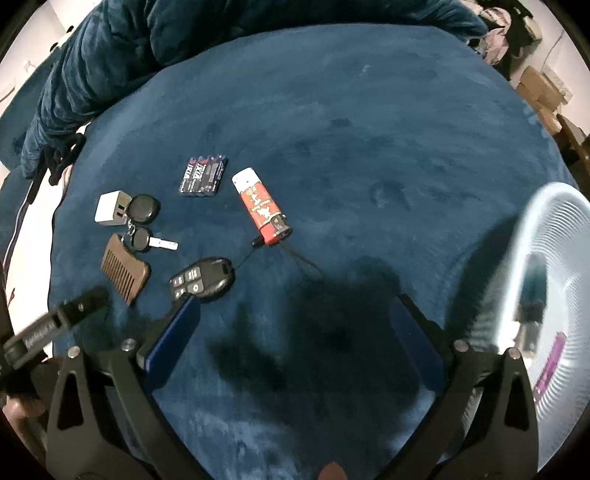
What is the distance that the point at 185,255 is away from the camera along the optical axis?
0.195 metres

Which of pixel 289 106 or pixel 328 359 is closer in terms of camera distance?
pixel 328 359

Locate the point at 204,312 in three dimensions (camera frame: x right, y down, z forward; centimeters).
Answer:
(-7.2, 6.4, 17.2)

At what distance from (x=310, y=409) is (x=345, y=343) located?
0.057 m

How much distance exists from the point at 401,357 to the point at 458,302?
62mm

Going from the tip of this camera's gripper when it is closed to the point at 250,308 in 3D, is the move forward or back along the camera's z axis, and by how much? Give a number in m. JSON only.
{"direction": "forward", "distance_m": 0.037}

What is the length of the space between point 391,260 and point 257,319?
11.0cm

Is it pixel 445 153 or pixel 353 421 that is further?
pixel 445 153

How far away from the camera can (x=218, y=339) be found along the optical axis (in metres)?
0.161

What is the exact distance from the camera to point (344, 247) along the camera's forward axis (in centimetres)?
17.0

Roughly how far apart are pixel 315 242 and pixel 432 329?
0.114m

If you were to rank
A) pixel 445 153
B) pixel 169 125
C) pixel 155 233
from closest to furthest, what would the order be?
pixel 445 153 < pixel 155 233 < pixel 169 125

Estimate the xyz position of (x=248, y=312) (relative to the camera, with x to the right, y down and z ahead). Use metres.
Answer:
(-0.033, 0.059, 0.165)

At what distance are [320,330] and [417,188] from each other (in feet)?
0.472

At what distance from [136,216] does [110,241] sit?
56 mm

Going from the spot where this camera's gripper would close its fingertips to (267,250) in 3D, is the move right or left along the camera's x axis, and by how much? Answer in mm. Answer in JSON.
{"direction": "left", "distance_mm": 20}

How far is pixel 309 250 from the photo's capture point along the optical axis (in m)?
0.174

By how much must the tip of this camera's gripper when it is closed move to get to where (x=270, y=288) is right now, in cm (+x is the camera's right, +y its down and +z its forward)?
(-1.7, 0.3, 4.0)

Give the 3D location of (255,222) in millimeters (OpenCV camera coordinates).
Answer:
(-29, -11, 181)

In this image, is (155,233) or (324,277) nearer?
(324,277)

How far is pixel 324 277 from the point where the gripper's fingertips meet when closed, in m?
0.043

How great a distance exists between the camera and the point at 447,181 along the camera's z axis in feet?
0.565

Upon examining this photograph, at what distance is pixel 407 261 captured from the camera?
0.512 feet

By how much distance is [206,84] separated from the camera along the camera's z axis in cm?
31.3

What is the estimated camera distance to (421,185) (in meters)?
0.176

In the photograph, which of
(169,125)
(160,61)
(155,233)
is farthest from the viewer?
(160,61)

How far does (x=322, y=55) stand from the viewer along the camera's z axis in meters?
0.290
